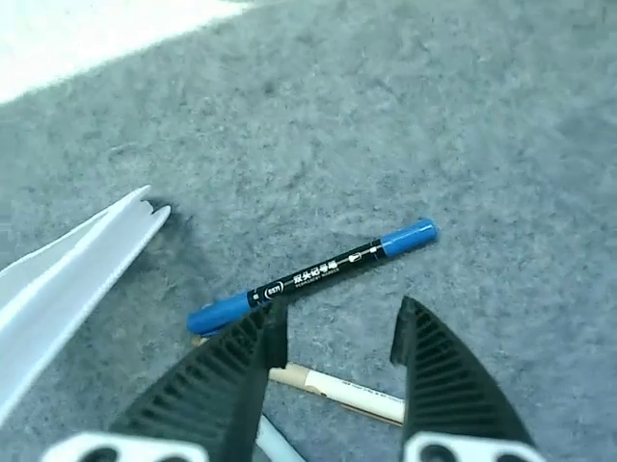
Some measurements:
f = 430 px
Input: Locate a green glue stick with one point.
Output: No green glue stick visible
Input: Let me know the depth of the black marker near (313, 274). (in centimeters) A rough figure will do. Digits only.
Output: 21
